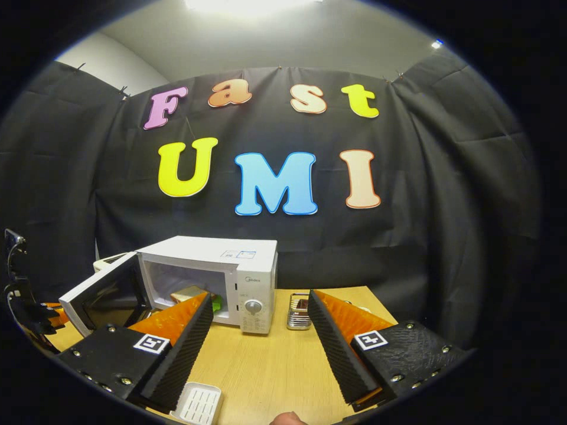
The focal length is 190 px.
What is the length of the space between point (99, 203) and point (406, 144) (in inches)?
69.80

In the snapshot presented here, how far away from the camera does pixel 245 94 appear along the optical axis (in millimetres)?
812

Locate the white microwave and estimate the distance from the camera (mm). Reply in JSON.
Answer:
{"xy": [210, 254], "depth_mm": 478}

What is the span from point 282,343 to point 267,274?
23.0 cm

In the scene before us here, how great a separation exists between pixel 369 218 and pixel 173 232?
890 mm

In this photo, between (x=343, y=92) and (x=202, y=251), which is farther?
(x=343, y=92)

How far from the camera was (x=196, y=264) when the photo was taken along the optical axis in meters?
0.414

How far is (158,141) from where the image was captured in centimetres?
77.4

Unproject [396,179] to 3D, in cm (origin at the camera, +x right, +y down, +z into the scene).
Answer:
(54.1, -17.9, 77.7)

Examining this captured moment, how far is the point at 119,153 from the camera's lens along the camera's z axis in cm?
74.7

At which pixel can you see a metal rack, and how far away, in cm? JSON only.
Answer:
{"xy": [298, 310], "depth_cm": 45.1}

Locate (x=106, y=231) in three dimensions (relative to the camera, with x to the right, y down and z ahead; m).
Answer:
(-1.017, 0.122, 0.728)

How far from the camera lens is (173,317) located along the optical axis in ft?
0.289

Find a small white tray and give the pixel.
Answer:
(198, 404)

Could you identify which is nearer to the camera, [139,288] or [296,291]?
[139,288]

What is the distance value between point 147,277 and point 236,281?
0.956 ft

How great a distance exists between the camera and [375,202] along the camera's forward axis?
776mm

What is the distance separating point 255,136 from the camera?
79.8cm

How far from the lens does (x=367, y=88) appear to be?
2.751 ft

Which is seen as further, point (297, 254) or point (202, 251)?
point (297, 254)
